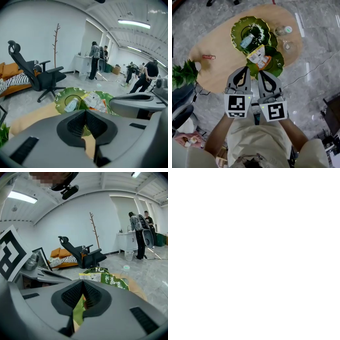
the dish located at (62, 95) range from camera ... 11.1 inches
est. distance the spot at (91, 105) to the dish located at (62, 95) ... 8.3 inches
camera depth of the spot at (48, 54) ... 48.9 inches
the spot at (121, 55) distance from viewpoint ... 155.0 inches
